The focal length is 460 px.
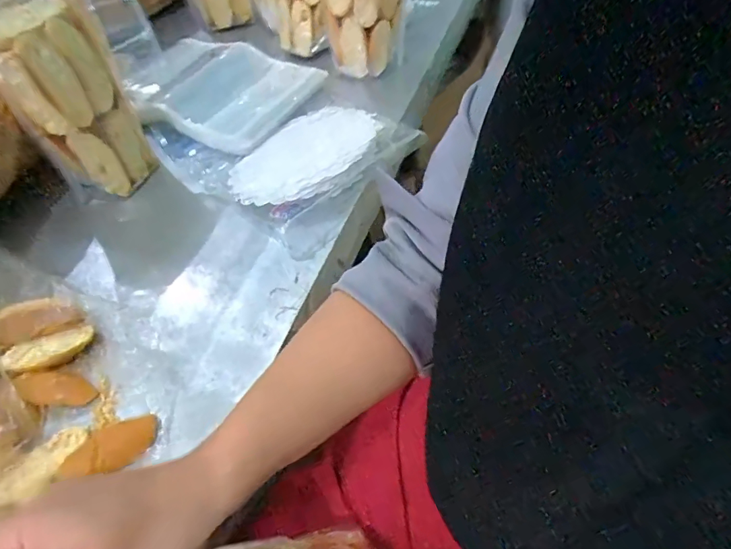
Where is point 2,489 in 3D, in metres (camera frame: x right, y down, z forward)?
(-0.279, 0.165, 0.352)

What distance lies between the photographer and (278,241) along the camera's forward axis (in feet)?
1.710

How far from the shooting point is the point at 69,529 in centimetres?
19.5

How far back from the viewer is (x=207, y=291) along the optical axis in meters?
0.488

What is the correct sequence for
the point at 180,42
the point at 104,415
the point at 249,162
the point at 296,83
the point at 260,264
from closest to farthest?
the point at 104,415, the point at 260,264, the point at 249,162, the point at 296,83, the point at 180,42

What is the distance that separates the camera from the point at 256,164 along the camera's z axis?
1.912 ft

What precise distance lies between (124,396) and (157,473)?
0.716ft

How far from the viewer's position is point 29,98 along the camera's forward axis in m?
0.457

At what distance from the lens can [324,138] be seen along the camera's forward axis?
0.585 metres

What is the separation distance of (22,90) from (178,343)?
0.290 m

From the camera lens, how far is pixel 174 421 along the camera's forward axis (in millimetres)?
397

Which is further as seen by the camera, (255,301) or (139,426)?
(255,301)

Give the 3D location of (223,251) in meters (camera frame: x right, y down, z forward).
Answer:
(-0.165, -0.026, 0.531)

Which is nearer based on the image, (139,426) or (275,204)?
(139,426)

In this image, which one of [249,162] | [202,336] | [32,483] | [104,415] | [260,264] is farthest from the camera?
[249,162]

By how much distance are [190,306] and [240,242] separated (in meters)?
0.101

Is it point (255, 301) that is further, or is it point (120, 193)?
point (120, 193)

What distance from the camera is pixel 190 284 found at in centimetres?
49.4

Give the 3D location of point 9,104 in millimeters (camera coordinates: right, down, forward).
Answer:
(-357, -170, 459)

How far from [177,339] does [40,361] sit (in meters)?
0.117

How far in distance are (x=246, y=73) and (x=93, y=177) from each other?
0.276 metres

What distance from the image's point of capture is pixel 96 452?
0.375 m

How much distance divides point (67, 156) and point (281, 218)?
0.836 ft
